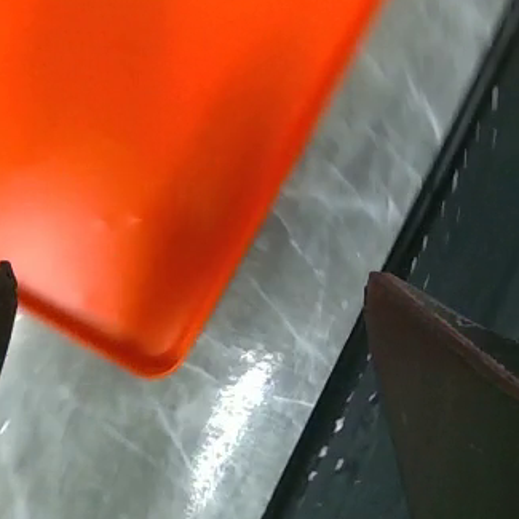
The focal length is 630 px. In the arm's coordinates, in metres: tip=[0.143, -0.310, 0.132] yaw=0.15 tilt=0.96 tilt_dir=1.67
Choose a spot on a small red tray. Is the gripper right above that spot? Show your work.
Small red tray: pixel (64, 69)
Where the gripper would land: (180, 272)
Gap right in the picture ≈ -0.052 m
Gap up in the picture ≈ 0.086 m
Picture right, in the arm's axes = (cos(yaw), sin(yaw)) = (cos(0.15), sin(0.15)) = (0.989, 0.149)
Picture up, in the arm's axes = (-sin(yaw), cos(yaw)) = (-0.149, 0.989)
Move = gap right × picture right + gap up × picture up = -0.052 × (0.989, 0.149) + 0.086 × (-0.149, 0.989) = (-0.064, 0.077) m
Target = tip + move = (0.143, -0.310) + (-0.064, 0.077) = (0.079, -0.233) m
Length of the move = √((-0.064)² + 0.077²) = 0.100 m
Lined up (within 0.02 m)? 0.100 ≥ 0.02, so no
